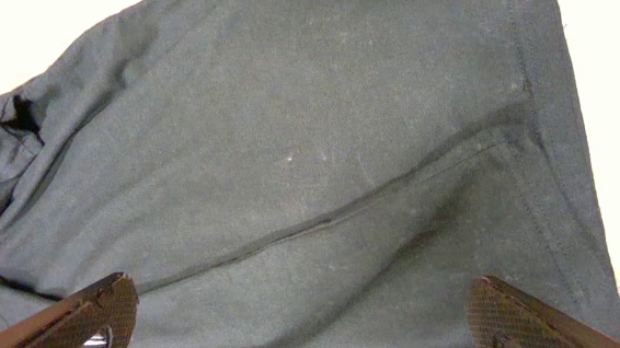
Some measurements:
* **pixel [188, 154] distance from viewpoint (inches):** 10.7
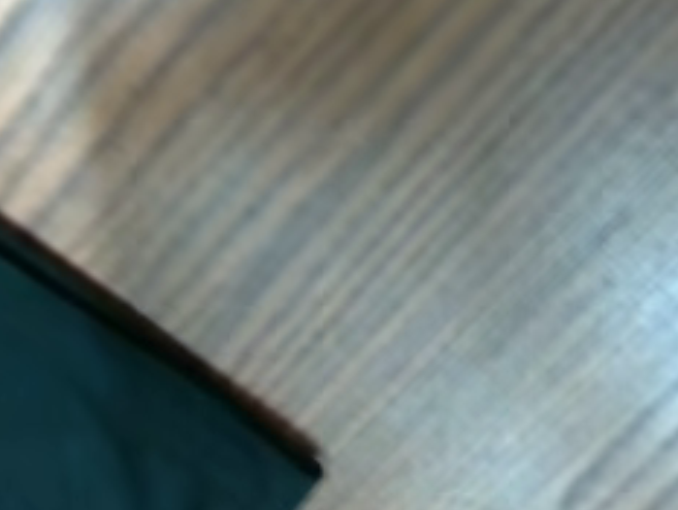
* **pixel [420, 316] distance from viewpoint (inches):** 8.1
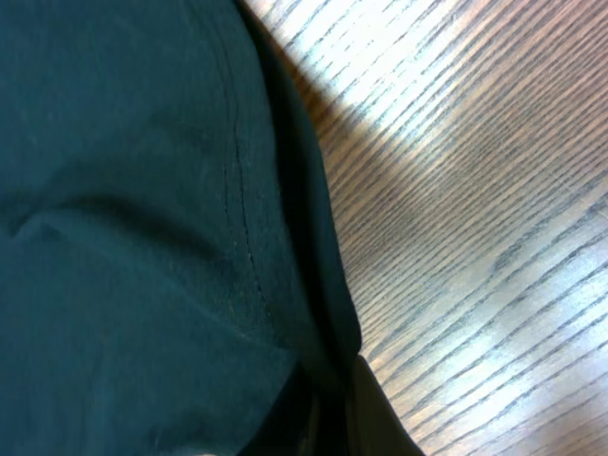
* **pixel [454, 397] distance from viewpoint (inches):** 8.2
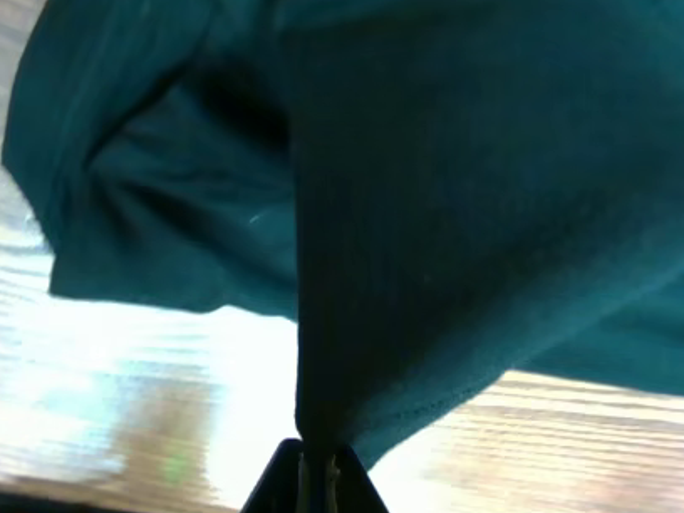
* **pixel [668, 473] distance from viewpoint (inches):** 15.4
